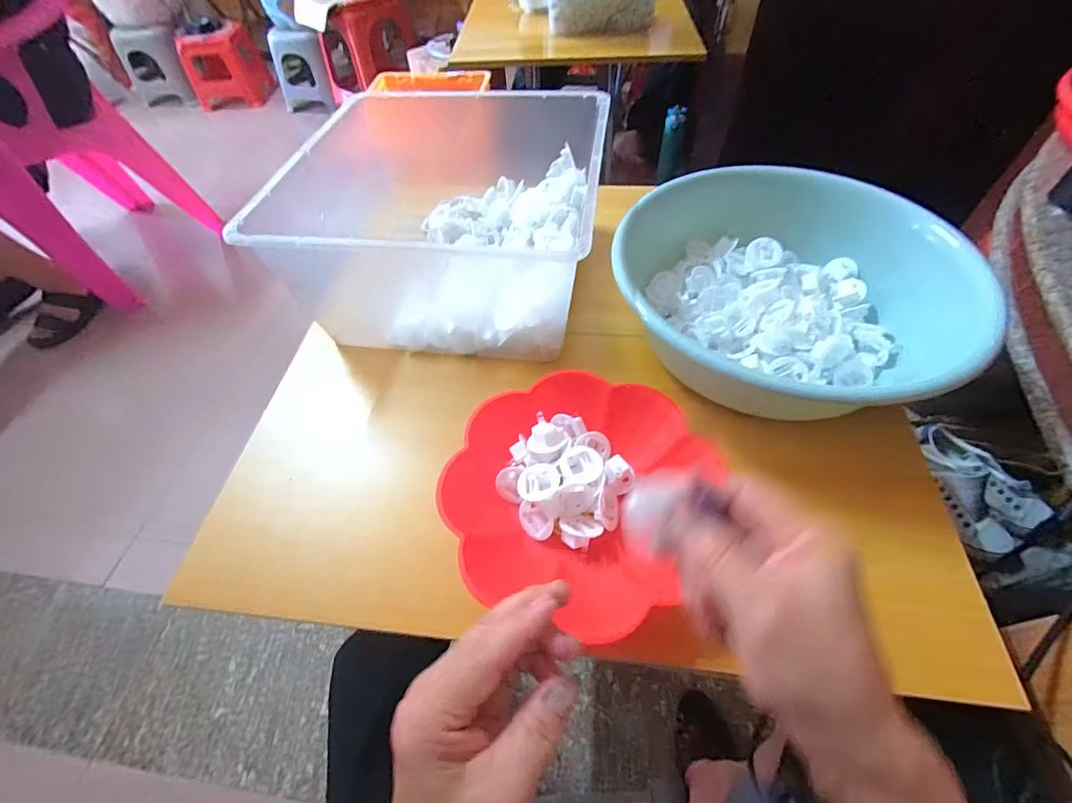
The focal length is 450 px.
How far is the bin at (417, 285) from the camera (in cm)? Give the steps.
Edge pixels: (223, 232), (594, 229)
Real size ≈ 40.4 cm
Apparent size = √((594 − 223)² + (232 − 229)²) = 371 px
Distance = focal length × real size / apparent size = 450 × 40.4 / 371 = 49.0 cm
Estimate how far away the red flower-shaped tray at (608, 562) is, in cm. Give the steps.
Edge pixels: (436, 487), (677, 572)
Real size ≈ 19.8 cm
Apparent size = √((677 − 436)² + (572 − 487)²) = 256 px
Distance = focal length × real size / apparent size = 450 × 19.8 / 256 = 34.8 cm
